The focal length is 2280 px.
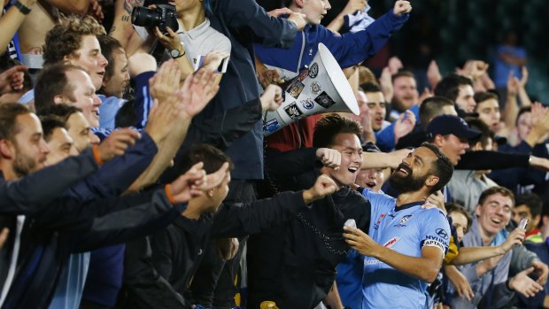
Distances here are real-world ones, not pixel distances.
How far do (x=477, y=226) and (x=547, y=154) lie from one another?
333 centimetres

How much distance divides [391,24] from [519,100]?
12.3 meters

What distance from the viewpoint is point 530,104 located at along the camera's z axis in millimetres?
21312

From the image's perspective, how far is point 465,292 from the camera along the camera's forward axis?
1405cm

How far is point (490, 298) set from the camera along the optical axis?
1608 centimetres

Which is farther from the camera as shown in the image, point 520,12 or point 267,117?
point 520,12

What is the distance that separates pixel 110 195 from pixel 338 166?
119 inches

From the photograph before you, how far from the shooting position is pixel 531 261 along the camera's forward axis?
16812mm

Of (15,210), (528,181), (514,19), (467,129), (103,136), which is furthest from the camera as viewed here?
(514,19)

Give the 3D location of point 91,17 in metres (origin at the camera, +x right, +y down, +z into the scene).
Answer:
(-0.95, -0.71, 11.84)

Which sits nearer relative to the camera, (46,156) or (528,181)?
(46,156)

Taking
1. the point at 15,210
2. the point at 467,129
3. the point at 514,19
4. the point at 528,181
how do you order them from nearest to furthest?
the point at 15,210
the point at 467,129
the point at 528,181
the point at 514,19

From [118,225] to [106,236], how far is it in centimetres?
8

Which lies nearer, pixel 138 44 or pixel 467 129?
pixel 138 44

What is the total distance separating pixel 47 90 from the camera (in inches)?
377

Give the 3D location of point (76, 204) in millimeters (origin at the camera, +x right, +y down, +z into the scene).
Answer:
(-693, 177, 7980)

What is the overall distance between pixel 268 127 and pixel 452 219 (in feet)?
10.6

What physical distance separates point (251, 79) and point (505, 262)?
571 cm

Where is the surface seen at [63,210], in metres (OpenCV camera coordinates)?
(-0.73, 0.19, 7.88)

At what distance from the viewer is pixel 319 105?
37.0 ft

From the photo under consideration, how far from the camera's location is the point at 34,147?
7.87m

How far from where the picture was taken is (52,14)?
1215cm

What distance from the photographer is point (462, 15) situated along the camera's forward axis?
1148 inches
